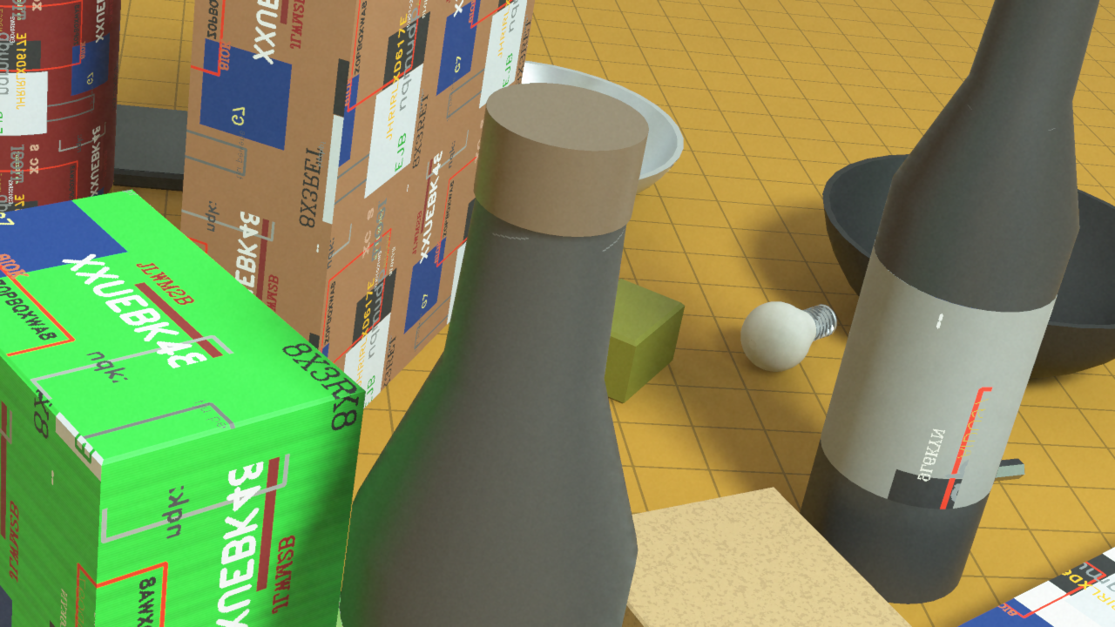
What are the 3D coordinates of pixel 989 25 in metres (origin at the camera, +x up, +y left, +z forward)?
(0.086, -0.130, 0.527)

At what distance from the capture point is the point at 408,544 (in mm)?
341

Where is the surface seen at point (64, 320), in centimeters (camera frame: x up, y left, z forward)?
(-0.2, 10.7, 38.0)

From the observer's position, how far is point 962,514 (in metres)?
0.58

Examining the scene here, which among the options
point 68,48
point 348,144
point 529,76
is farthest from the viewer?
point 529,76

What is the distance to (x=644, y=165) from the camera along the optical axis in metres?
0.85

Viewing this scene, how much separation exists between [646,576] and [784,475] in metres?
0.13

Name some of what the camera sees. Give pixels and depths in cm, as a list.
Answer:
- bulb (784, 333): 70.4 cm

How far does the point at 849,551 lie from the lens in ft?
1.95

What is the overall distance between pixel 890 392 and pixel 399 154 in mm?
184

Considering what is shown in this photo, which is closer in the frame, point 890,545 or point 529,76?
point 890,545

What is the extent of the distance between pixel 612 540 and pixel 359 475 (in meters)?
0.28

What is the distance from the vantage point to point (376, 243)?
60.7 cm

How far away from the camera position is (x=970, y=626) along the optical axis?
0.55m

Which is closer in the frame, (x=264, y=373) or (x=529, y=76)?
(x=264, y=373)

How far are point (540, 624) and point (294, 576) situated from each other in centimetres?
7.4

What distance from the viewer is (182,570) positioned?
0.37 meters

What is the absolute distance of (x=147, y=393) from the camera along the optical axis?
1.184 ft
